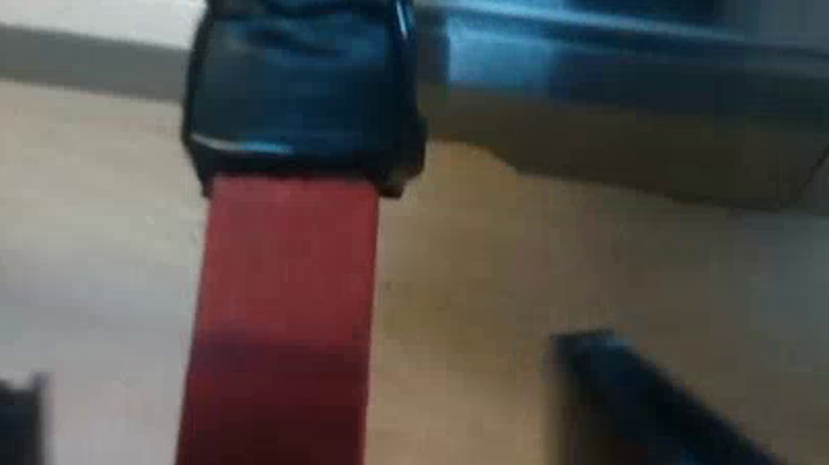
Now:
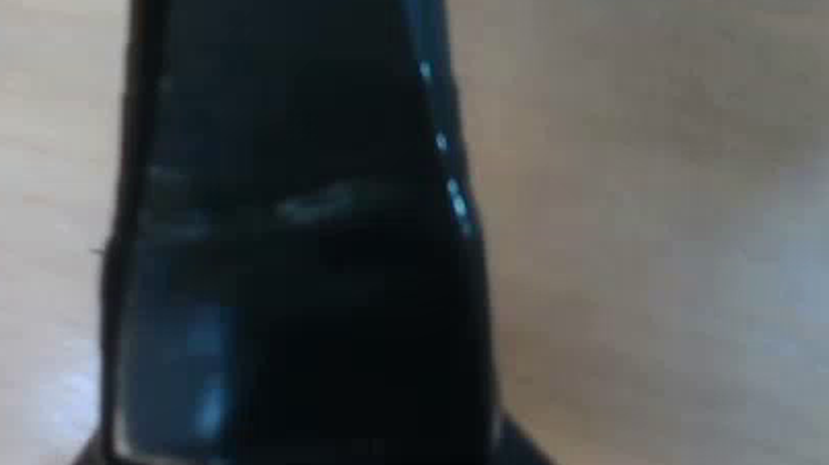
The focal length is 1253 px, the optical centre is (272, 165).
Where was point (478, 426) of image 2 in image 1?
on the gripper
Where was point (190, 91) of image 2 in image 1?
moved
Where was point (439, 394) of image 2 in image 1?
on the gripper
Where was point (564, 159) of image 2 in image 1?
hidden
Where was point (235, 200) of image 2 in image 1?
moved
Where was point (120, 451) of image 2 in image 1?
on the gripper
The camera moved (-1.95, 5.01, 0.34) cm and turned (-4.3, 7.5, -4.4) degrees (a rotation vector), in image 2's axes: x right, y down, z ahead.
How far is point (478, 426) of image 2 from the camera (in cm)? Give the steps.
Match in image 1: it moves with the camera, so can't triangulate
Depth by eye ~ 8.2 cm
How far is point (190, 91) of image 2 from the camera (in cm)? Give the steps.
Match in image 1: it moved, so can't triangulate
Depth by eye ~ 8.4 cm
